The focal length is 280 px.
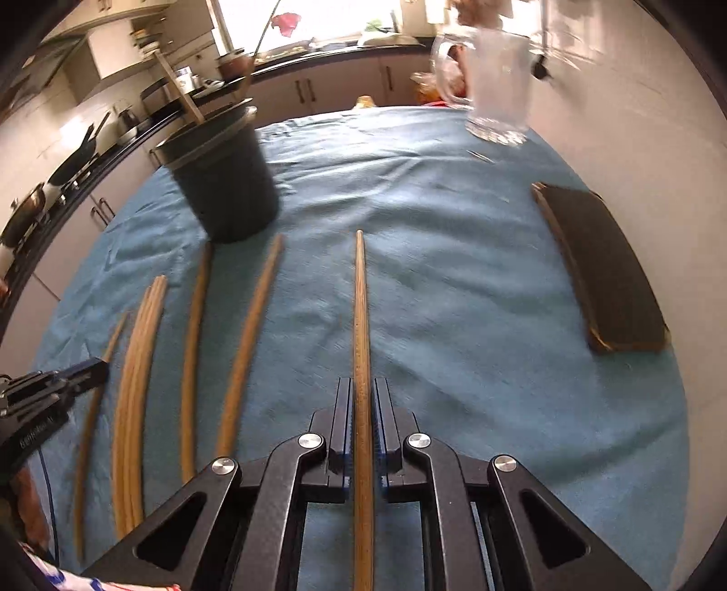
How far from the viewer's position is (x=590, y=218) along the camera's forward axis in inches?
6.37

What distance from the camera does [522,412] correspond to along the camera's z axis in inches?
4.40

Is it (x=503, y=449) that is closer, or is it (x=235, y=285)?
(x=503, y=449)

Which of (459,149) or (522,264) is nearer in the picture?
(522,264)

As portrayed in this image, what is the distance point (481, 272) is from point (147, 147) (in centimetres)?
150.7

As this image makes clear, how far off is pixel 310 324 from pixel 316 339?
0.035ft

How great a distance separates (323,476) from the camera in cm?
6.8

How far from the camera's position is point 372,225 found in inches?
7.62

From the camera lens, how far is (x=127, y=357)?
0.521 feet

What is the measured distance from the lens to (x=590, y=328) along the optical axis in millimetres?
121

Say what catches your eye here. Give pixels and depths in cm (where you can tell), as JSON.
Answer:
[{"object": "holder", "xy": [223, 182], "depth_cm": 16.7}, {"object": "blue cloth", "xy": [432, 272], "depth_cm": 16.4}, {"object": "dark phone", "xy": [600, 268]}]

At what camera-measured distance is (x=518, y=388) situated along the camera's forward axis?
0.12 meters

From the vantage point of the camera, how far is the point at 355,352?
140 millimetres

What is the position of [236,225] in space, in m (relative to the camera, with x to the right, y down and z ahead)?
(-0.097, -0.070, 0.199)

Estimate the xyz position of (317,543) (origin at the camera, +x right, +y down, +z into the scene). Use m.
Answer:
(-0.018, 0.102, 0.092)

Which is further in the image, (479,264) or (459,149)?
(459,149)

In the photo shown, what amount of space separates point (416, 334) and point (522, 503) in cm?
10.3

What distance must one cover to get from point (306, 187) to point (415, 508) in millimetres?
257
